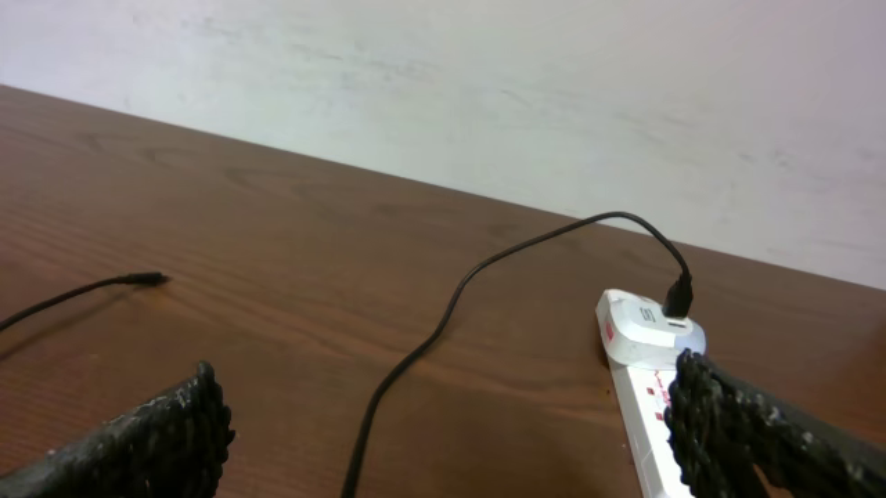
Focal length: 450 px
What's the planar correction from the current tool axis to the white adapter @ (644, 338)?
Right 5.7 inches, down 4.7 inches.
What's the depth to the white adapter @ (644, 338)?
~12.6 inches.
